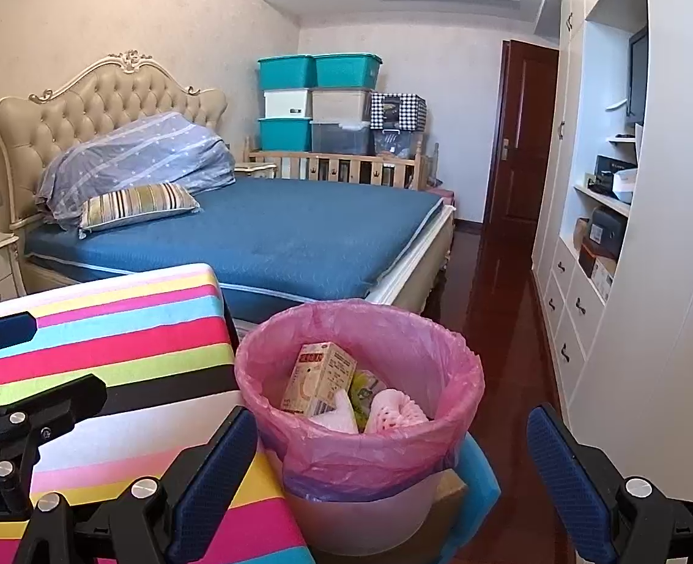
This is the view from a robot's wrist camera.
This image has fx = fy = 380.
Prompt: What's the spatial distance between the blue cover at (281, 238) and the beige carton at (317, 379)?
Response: About 88 centimetres

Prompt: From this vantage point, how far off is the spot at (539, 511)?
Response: About 84 centimetres

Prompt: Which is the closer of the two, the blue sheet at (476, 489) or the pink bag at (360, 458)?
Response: The pink bag

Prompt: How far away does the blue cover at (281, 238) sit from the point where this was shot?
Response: About 122 centimetres

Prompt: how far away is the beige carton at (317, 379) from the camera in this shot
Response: About 39 centimetres

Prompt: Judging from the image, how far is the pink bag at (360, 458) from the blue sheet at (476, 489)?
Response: About 30 centimetres

